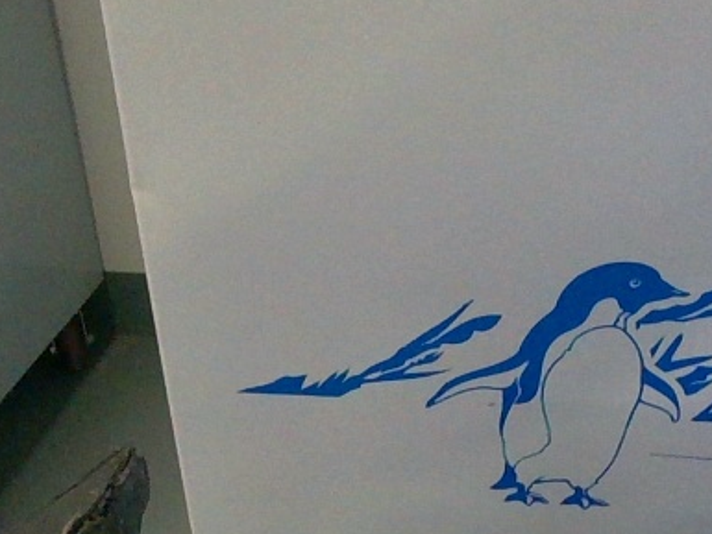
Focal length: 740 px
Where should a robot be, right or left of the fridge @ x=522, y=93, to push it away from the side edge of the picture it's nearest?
right
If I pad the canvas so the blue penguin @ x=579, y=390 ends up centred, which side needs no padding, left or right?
left
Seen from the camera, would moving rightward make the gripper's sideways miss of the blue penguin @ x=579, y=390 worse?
no
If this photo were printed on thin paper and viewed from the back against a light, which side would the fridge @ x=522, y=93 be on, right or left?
left
